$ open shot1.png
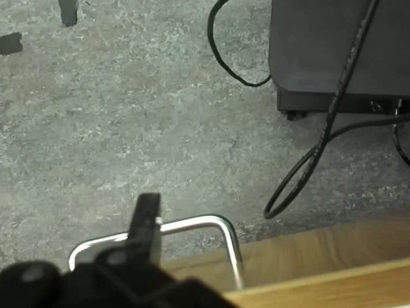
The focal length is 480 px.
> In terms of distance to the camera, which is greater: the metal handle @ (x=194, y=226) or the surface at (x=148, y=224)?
Looks like the metal handle @ (x=194, y=226).
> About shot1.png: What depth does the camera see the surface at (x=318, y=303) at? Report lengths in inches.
It's 8.1 in away.
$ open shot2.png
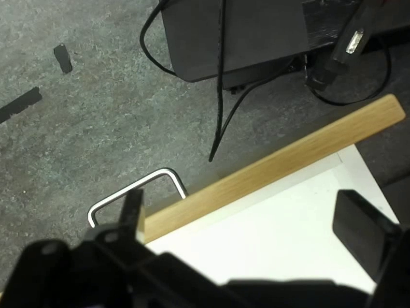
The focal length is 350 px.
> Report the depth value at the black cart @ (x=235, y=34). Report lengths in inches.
Depth: 13.4 in.
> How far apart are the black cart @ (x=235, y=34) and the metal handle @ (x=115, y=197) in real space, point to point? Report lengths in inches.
About 7.9 in, straight-line.
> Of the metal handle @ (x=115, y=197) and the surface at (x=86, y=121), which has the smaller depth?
The metal handle @ (x=115, y=197) is the nearer one.
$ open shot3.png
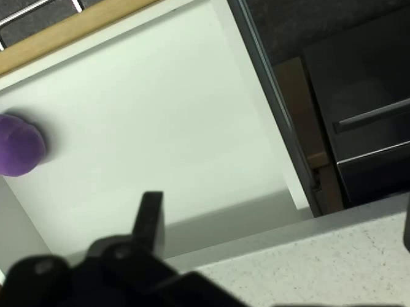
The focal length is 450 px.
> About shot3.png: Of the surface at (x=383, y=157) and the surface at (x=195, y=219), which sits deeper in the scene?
That would be the surface at (x=195, y=219).
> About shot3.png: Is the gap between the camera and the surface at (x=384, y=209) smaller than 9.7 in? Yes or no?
no
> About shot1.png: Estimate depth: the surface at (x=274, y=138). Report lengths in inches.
About 40.1 in from the camera.
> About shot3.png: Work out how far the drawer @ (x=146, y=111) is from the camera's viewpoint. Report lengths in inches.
Around 20.5 in.
